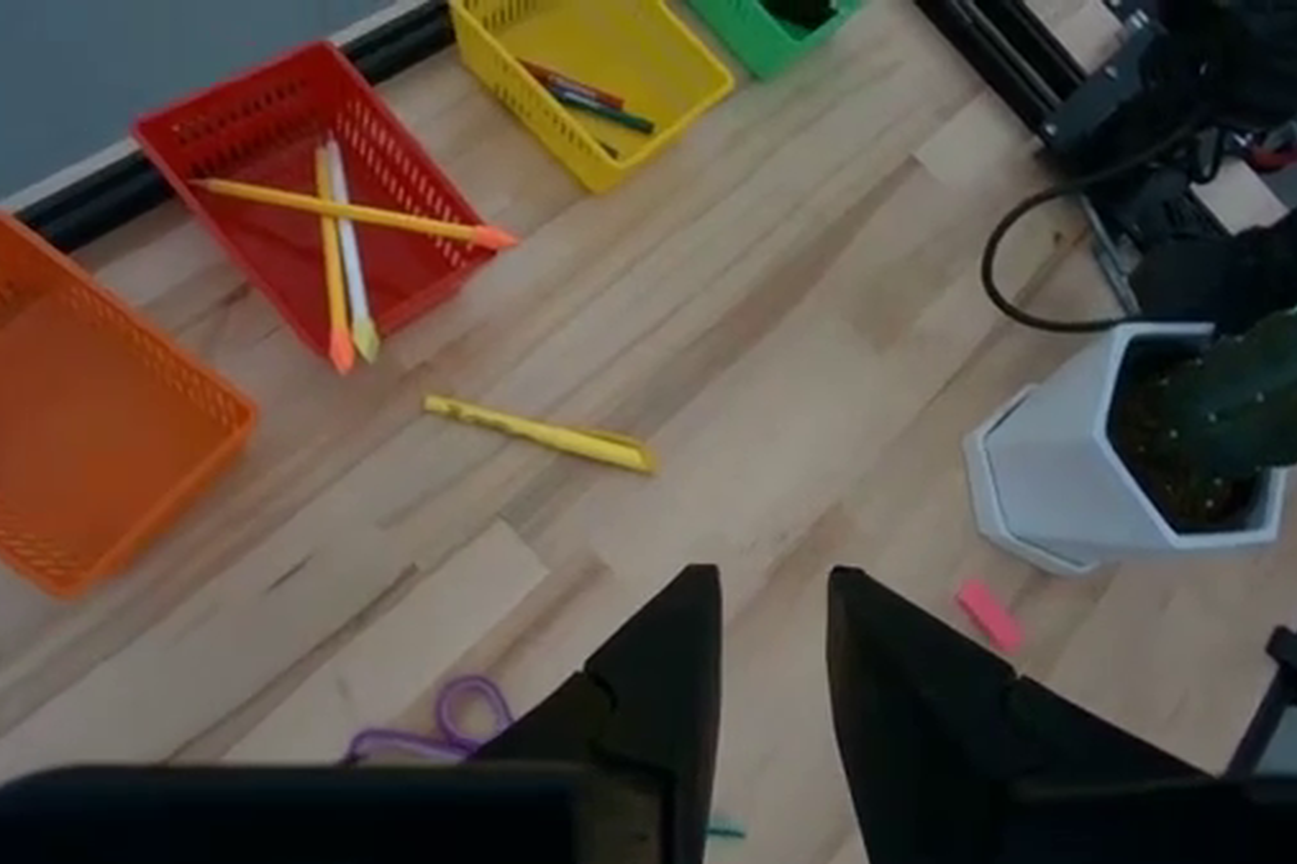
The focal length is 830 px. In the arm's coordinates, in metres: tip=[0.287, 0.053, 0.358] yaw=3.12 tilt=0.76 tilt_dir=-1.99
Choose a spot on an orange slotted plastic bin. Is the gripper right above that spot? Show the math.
Orange slotted plastic bin: pixel (62, 426)
Going straight down, the gripper lands at: (488, 727)
Error right in the picture: about -0.218 m
Error up in the picture: about 0.138 m
Picture right, in the arm's axes = (cos(yaw), sin(yaw)) = (cos(3.12), sin(3.12)) = (-1.000, 0.022)
Picture up, in the arm's axes = (-sin(yaw), cos(yaw)) = (-0.022, -1.000)
Move = error right * picture right + error up * picture up = -0.218 * (-1.000, 0.022) + 0.138 * (-0.022, -1.000) = (0.215, -0.143) m
New position = tip + move = (0.287, 0.053) + (0.215, -0.143) = (0.502, -0.090) m
Distance to move = sqrt(0.215^2 + (-0.143)^2) = 0.258 m
Lined up (within 0.02 m)? 0.258 >= 0.02, so no
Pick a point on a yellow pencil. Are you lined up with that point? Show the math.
Yellow pencil: pixel (483, 234)
Going straight down, the gripper lands at: (488, 727)
Error right in the picture: about -0.032 m
Error up in the picture: about 0.242 m
Picture right, in the arm's axes = (cos(yaw), sin(yaw)) = (cos(3.12), sin(3.12)) = (-1.000, 0.022)
Picture up, in the arm's axes = (-sin(yaw), cos(yaw)) = (-0.022, -1.000)
Move = error right * picture right + error up * picture up = -0.032 * (-1.000, 0.022) + 0.242 * (-0.022, -1.000) = (0.027, -0.243) m
New position = tip + move = (0.287, 0.053) + (0.027, -0.243) = (0.314, -0.190) m
Distance to move = sqrt(0.027^2 + (-0.243)^2) = 0.244 m
Lined up (within 0.02 m)? 0.244 >= 0.02, so no
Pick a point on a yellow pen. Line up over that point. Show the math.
Yellow pen: pixel (603, 447)
Going straight down, the gripper lands at: (488, 727)
Error right in the picture: about 0.051 m
Error up in the picture: about 0.157 m
Picture right, in the arm's axes = (cos(yaw), sin(yaw)) = (cos(3.12), sin(3.12)) = (-1.000, 0.022)
Picture up, in the arm's axes = (-sin(yaw), cos(yaw)) = (-0.022, -1.000)
Move = error right * picture right + error up * picture up = 0.051 * (-1.000, 0.022) + 0.157 * (-0.022, -1.000) = (-0.054, -0.156) m
New position = tip + move = (0.287, 0.053) + (-0.054, -0.156) = (0.233, -0.103) m
Distance to move = sqrt((-0.054)^2 + (-0.156)^2) = 0.165 m
Lined up before moving (within 0.02 m)? 0.165 >= 0.02, so no
